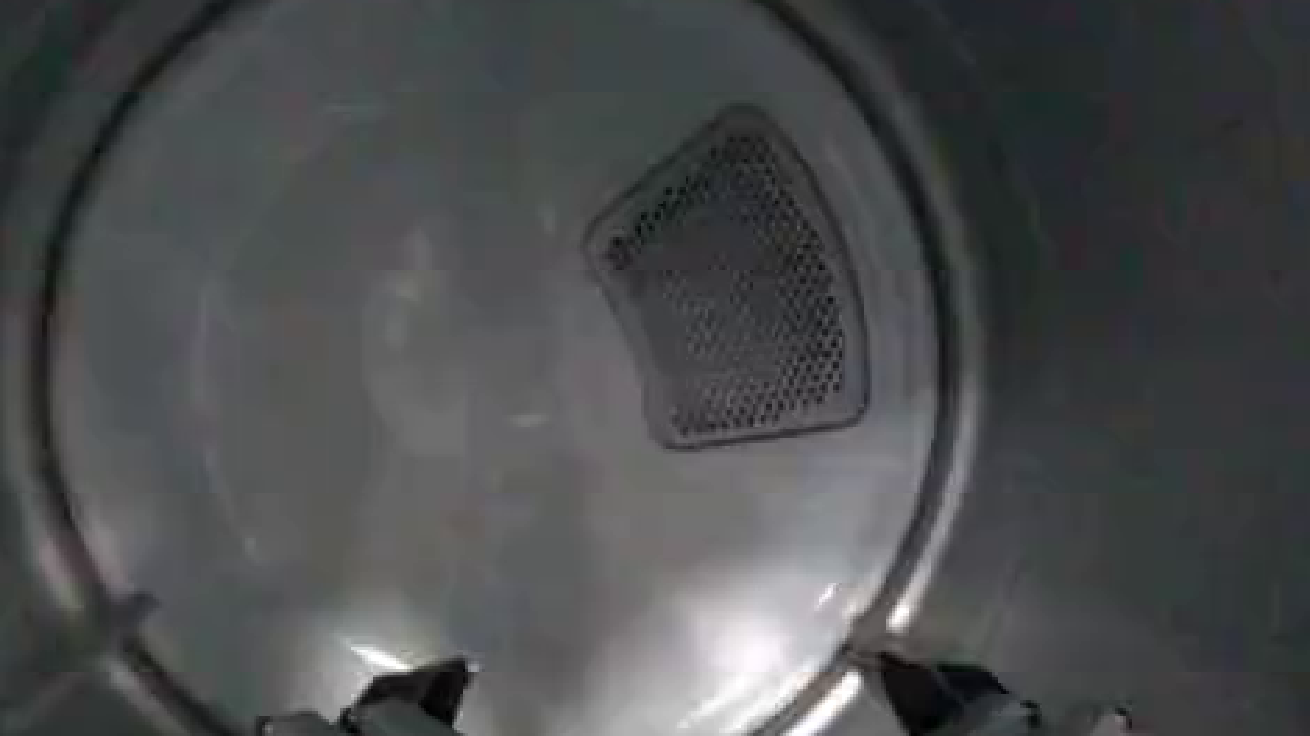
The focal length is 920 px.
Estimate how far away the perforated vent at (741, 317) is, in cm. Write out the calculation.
Physical span ~ 19.3 cm
Edges: (680, 147), (784, 433)
Span in pixels = sqrt((784 - 680)**2 + (433 - 147)**2) = 304 px
Distance = focal length * physical span / span in pixels = 920 * 19.3 / 304 = 58.4 cm
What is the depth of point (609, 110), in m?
0.568
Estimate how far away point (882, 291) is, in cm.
57.2
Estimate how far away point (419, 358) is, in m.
0.592
